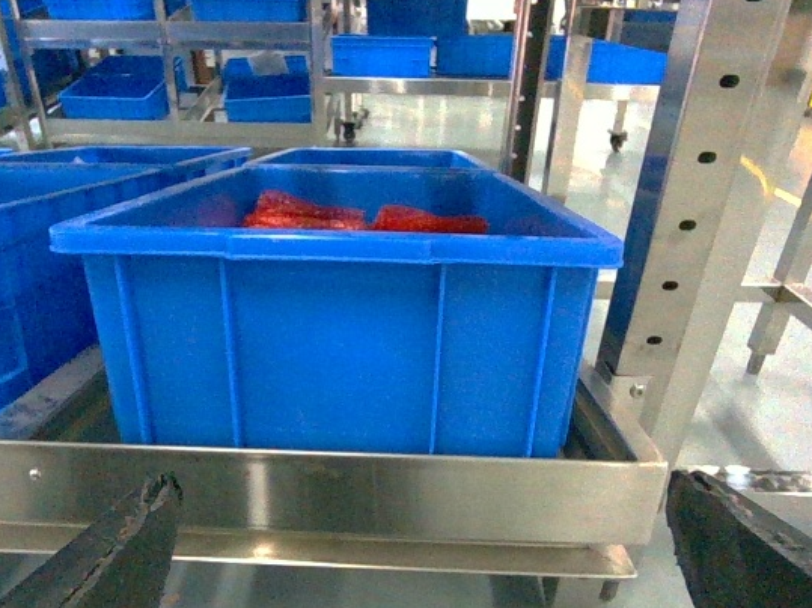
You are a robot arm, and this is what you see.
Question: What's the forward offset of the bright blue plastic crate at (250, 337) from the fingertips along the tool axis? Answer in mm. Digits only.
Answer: 282

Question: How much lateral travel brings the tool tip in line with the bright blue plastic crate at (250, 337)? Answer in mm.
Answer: left 91

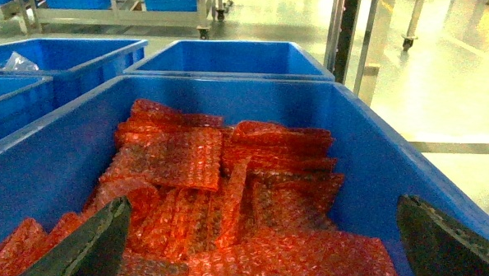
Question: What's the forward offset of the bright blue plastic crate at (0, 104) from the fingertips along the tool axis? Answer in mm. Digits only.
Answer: 293

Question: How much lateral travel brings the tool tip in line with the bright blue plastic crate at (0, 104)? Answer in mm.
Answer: left 302

